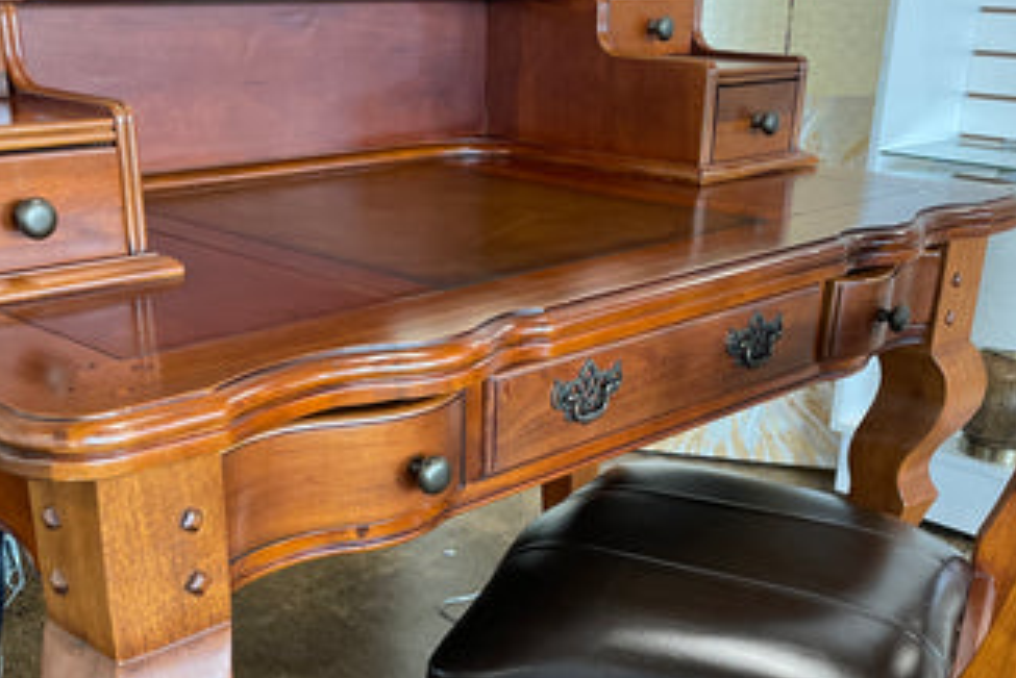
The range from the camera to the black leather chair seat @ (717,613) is 1.85 m.
